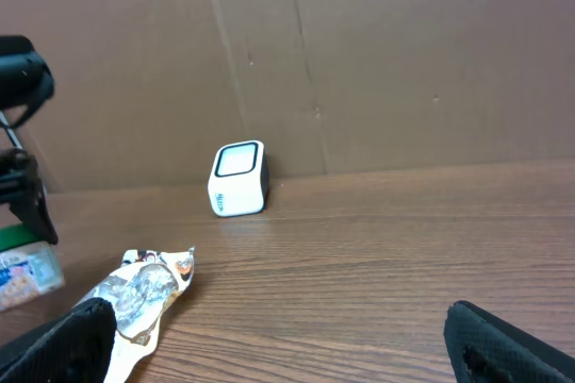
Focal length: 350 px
The horizontal offset in the image from the tool tip to the green lid at 12,237 is 0.273 m left.
Seen from the wrist camera, the green-lidded jar at 19,266 is offset from the fingertips by 0.262 m left.
Depth-wise, along the approach, the green-lidded jar at 19,266 lies in front of the fingers by 0.204 m.
For the fingertips to be even with the green lid at 12,237, the arm must advance 0.219 m.
